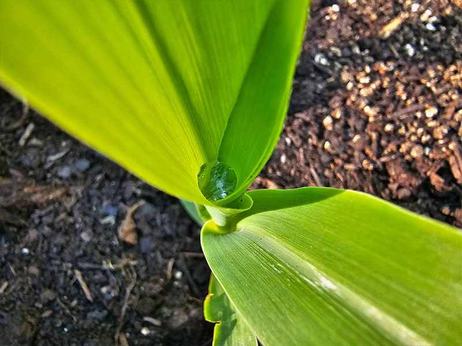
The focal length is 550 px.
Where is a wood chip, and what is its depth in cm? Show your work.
Position in the image: (129, 225)
Edge pixels: (126, 242), (136, 203)
Span in the image = √((136 − 126)² + (242 − 203)²) = 40 px
Actual span ≈ 1.1 cm
Distance = focal length × actual span / span in the image = 550 × 1.1 / 40 = 15.1 cm
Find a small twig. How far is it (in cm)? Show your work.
Position in the image: (107, 265)
Edge pixels: (78, 266), (137, 262)
Span in the image = √((137 − 78)² + (266 − 262)²) = 59 px
Actual span ≈ 1.6 cm
Distance = focal length × actual span / span in the image = 550 × 1.6 / 59 = 14.9 cm
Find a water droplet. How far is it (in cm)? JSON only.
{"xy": [216, 180], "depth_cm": 11.5}
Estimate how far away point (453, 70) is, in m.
0.16
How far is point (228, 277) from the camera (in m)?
0.11
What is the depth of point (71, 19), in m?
0.08
